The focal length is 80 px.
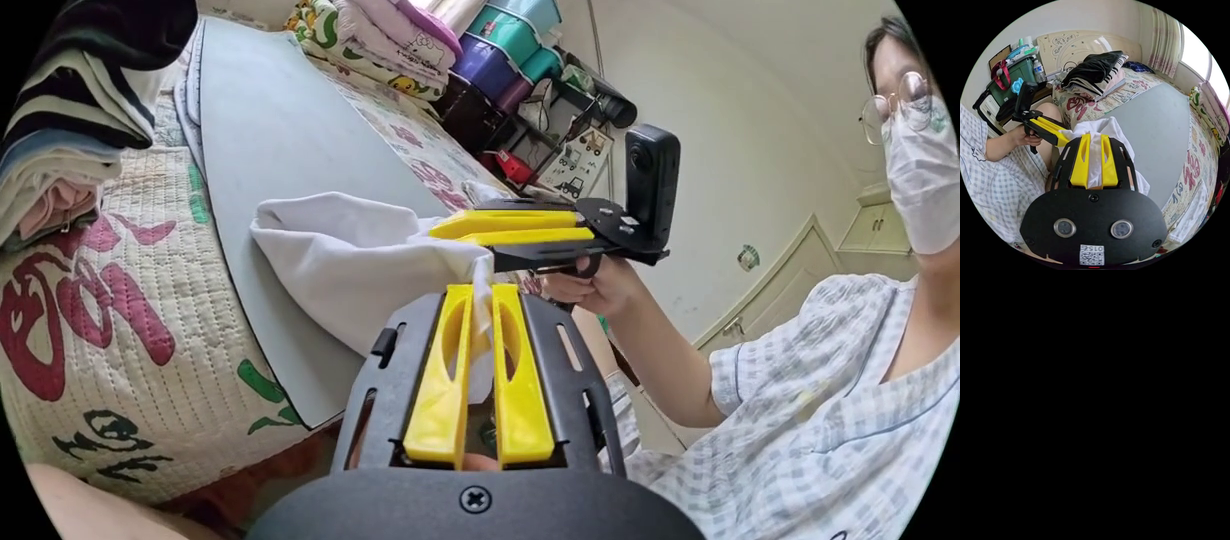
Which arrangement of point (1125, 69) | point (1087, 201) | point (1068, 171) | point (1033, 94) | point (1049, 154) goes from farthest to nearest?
point (1125, 69)
point (1049, 154)
point (1033, 94)
point (1068, 171)
point (1087, 201)

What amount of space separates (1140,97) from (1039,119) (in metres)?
0.698

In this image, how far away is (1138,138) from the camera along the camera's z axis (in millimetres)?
355

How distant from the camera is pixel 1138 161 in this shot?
30.1 cm

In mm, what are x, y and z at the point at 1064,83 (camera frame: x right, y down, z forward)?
(-194, -358, 440)

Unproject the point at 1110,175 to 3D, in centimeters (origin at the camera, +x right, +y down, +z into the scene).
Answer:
(1.4, 3.4, 6.4)

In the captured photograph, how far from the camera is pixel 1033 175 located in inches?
11.62

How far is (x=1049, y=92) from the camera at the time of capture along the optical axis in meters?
0.625

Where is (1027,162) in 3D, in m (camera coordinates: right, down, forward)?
(-0.322, 0.121, 0.292)

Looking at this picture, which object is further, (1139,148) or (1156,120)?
(1156,120)

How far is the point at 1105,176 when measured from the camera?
0.064m

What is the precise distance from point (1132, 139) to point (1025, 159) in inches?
20.69

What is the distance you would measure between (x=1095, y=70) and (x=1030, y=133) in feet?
1.386

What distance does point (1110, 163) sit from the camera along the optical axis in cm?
7.5

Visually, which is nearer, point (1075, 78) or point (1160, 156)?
point (1160, 156)

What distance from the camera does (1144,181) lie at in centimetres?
24.7

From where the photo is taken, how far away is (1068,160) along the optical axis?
77 millimetres

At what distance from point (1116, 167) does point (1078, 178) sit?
36mm

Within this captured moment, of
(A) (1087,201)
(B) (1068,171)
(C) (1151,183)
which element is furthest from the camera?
(C) (1151,183)

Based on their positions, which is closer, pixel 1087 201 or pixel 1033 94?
pixel 1087 201

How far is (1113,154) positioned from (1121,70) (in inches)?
31.62

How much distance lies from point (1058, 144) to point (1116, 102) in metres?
0.519

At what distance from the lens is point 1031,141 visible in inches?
8.08
